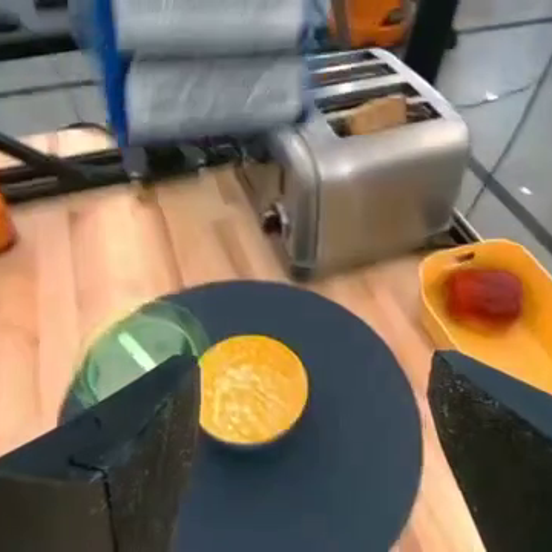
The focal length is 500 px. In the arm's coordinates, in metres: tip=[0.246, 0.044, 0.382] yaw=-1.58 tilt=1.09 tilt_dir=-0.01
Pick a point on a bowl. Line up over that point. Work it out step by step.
Bowl: pixel (252, 388)
Where the gripper would land: below the picture
Offset right in the picture ~ -0.036 m
Offset up in the picture ~ 0.197 m
Picture right, in the arm's axes = (cos(yaw), sin(yaw)) = (cos(-1.58), sin(-1.58)) = (-0.009, -1.000)
Picture up, in the arm's axes = (-sin(yaw), cos(yaw)) = (1.000, -0.009)
Move = offset right * picture right + offset up * picture up = -0.036 * (-0.009, -1.000) + 0.197 * (1.000, -0.009) = (0.197, 0.034) m
New position = tip + move = (0.246, 0.044) + (0.197, 0.034) = (0.443, 0.078) m
Length of the move = sqrt(0.197**2 + 0.034**2) = 0.200 m
Lined up before moving (within 0.02 m)? 0.200 >= 0.02, so no
